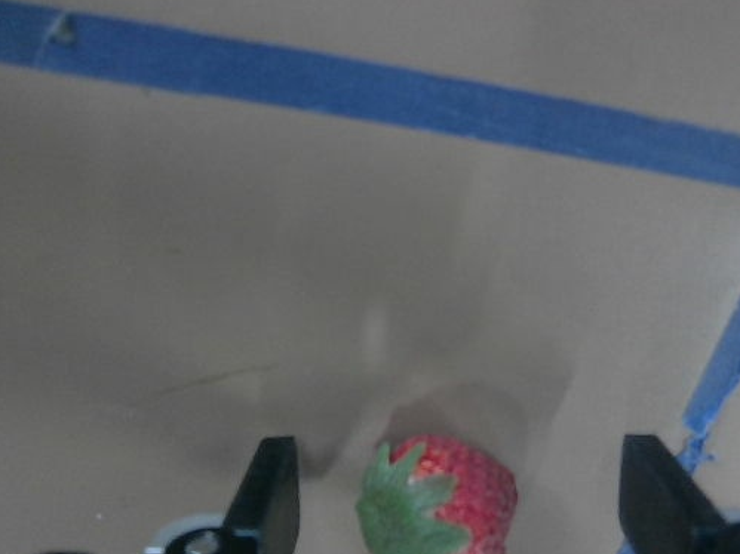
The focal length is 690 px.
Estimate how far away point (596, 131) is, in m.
0.125
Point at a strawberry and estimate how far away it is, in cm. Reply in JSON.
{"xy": [438, 499], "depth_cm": 13.1}
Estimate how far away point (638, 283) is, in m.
0.141
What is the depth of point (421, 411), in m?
0.150
